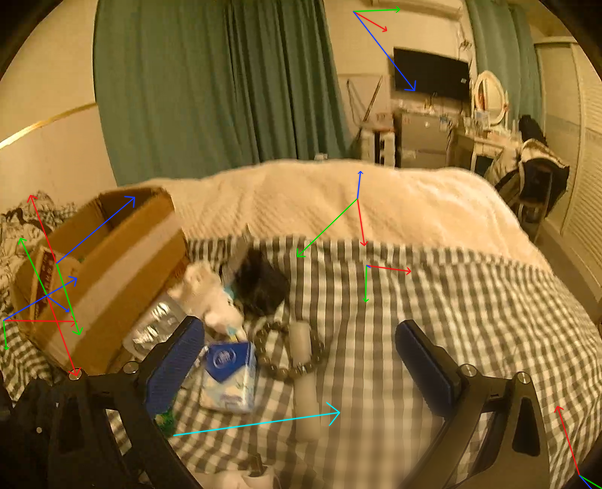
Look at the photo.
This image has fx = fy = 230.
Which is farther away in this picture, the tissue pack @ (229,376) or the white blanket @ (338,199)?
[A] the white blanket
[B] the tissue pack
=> [A]
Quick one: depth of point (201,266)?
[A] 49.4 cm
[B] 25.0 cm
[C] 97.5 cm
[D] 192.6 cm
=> [B]
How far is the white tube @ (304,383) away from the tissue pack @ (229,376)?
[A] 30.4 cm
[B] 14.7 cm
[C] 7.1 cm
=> [C]
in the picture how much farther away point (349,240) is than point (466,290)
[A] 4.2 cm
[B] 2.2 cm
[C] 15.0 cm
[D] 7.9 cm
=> [D]
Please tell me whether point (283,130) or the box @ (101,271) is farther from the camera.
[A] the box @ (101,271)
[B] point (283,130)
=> [B]
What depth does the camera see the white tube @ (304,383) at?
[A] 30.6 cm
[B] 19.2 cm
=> [B]
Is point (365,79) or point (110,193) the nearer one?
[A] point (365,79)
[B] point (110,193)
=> [B]
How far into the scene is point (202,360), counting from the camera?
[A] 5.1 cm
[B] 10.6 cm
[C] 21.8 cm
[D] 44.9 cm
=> [C]
